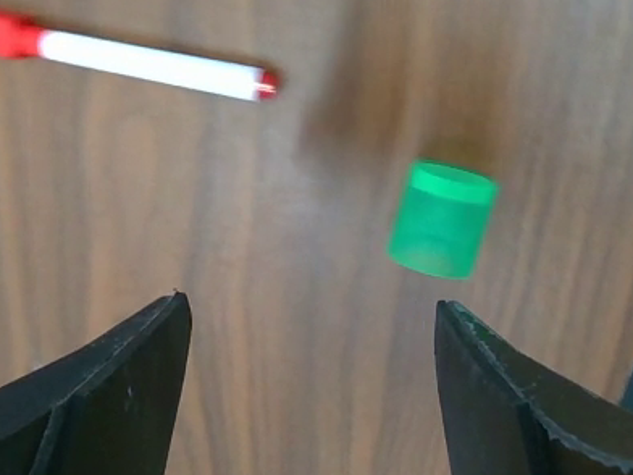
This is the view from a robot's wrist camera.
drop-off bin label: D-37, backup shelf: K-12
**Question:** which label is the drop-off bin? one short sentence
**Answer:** The drop-off bin is labelled D-37.

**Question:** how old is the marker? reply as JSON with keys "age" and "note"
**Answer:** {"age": null, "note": "can't tell the marker's age from a photo"}

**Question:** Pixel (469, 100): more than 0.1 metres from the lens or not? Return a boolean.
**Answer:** True

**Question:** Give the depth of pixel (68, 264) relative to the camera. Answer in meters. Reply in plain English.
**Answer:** Roughly 0.239 metres.

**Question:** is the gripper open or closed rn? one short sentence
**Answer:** The gripper is open.

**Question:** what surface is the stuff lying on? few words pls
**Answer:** a brown wood-grain surface

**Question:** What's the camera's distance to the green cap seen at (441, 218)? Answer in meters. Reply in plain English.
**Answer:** Approximately 0.180 metres.

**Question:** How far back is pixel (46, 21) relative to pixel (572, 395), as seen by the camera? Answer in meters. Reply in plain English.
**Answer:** It's 0.108 metres farther away.

